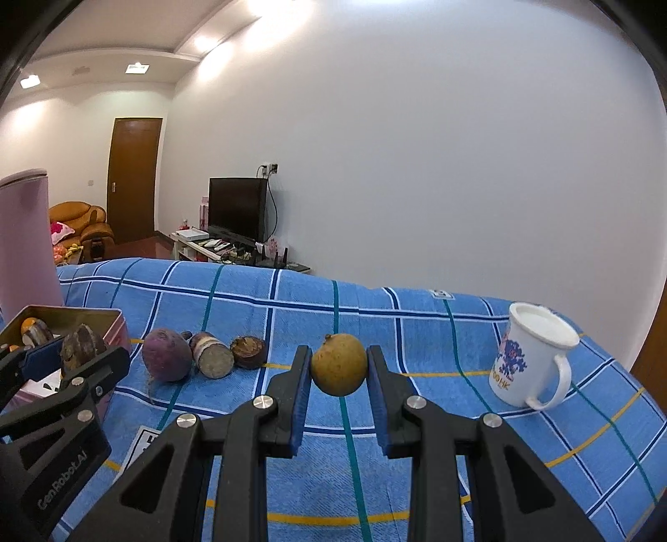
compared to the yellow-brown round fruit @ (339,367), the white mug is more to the right in this shot.
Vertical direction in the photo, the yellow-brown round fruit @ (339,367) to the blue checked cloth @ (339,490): down.
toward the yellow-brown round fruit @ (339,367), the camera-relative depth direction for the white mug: closer
